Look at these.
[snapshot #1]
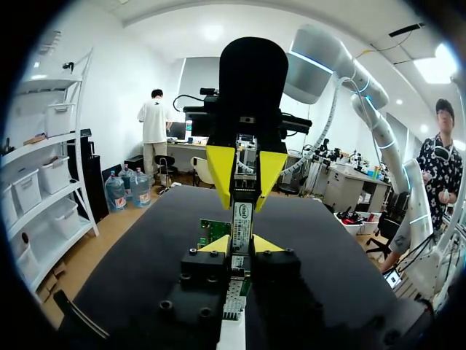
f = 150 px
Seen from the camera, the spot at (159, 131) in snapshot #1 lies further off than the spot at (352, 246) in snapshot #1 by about 1.5 m.
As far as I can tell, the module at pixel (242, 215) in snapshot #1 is 0.1 m from the camera.
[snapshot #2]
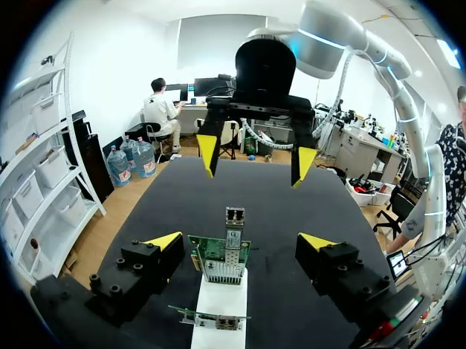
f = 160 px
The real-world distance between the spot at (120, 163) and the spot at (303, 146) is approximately 1.9 m.
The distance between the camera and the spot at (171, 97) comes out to 2.5 m.
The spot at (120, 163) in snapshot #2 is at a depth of 1.5 m.
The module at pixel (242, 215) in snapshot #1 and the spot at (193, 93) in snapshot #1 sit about 3.3 m from each other.
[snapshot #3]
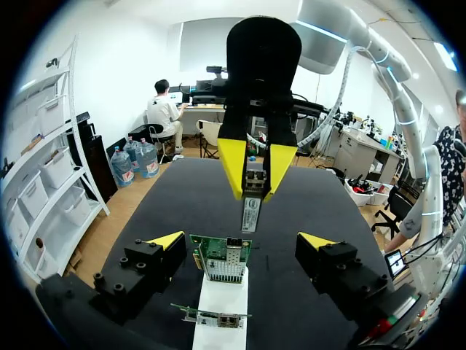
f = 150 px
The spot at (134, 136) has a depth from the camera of 1.8 m.
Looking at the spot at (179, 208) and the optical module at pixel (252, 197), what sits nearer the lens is the optical module at pixel (252, 197).
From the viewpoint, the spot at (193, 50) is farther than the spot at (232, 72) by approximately 2.0 m.
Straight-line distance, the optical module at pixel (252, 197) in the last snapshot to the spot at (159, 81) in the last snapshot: 2.2 m.
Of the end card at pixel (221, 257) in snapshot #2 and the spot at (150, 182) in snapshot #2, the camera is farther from the spot at (150, 182) in snapshot #2.
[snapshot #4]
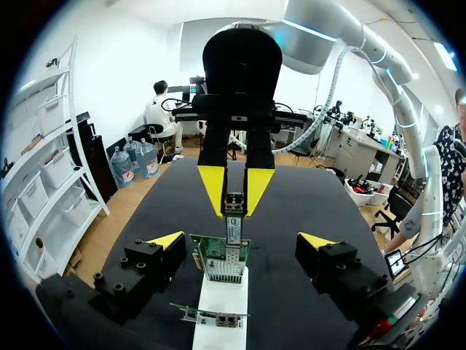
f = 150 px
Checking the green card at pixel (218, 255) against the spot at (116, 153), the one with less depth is the green card at pixel (218, 255).
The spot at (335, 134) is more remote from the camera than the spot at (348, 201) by 1.6 m.
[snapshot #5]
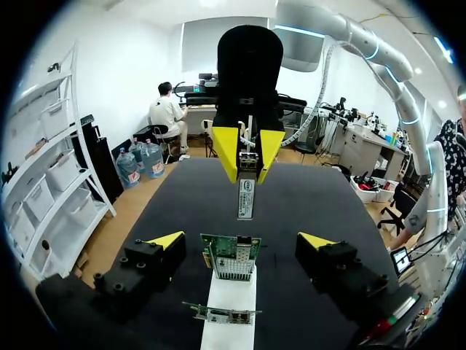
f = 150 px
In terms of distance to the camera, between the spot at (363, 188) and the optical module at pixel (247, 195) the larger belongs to the spot at (363, 188).
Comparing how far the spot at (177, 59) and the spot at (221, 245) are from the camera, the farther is the spot at (177, 59).
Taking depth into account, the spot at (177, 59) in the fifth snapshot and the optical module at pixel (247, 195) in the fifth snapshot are 3.4 m apart.
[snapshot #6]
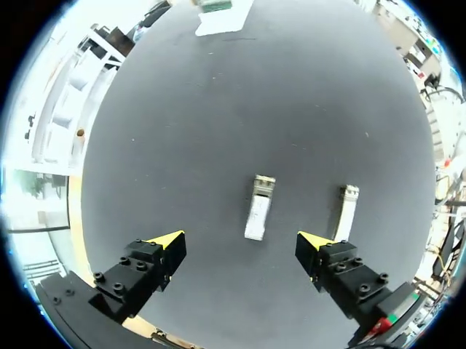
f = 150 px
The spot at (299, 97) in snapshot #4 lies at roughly 2.5 m from the camera.
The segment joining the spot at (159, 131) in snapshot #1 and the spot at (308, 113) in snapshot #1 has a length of 2.7 m.
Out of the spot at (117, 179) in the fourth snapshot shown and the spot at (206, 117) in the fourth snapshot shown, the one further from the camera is the spot at (117, 179) in the fourth snapshot shown.
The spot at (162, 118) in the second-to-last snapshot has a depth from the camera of 1.7 m.
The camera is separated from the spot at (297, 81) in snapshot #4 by 2.3 m.
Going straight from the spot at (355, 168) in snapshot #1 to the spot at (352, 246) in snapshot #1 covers 2.8 m.
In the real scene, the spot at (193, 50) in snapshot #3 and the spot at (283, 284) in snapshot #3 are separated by 3.4 m, point to point.
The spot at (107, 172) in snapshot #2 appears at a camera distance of 1.4 m.
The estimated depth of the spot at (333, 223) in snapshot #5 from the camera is 0.3 m.
